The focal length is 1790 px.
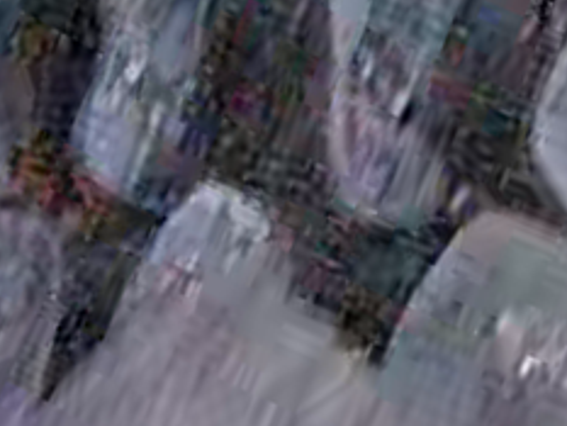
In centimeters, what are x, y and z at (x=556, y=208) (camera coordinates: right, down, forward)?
(11.1, -0.2, 72.6)

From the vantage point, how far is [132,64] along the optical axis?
81.3cm

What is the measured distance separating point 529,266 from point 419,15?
154mm

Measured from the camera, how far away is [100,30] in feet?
2.72

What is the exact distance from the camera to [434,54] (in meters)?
0.79

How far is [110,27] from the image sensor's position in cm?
82.6

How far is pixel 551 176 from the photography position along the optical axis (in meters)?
0.73

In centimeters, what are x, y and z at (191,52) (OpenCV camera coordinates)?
(-4.2, -7.3, 81.3)

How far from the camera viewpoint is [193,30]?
2.682 feet

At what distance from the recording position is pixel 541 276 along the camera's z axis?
0.70 metres

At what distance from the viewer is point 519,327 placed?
0.69m

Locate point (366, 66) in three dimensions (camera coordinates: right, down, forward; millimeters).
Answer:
(36, -64, 779)

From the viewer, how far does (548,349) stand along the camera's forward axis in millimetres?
685
